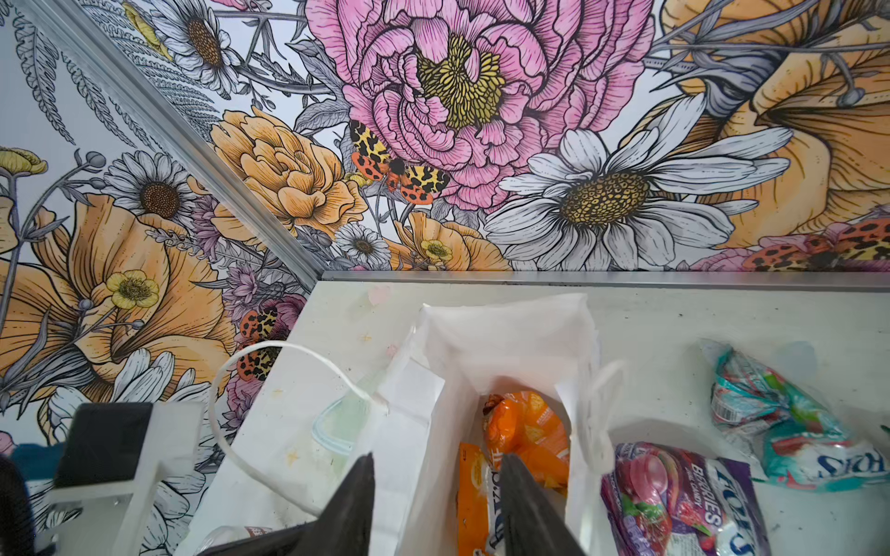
Robot, how far forward along the gripper's axis is the orange packet located at (527, 433) from your fingertips in cm? 15.6 centimetres
Along the approach direction, how far is the teal packet located at (789, 423) past the fingertips in cm? 14.1 centimetres
Relative to the gripper, how far over to the left or right is the orange packet located at (527, 433) in cm? right 9.3 centimetres
Does the teal packet located at (789, 423) lie on the left-hand or right-hand side of the gripper? right
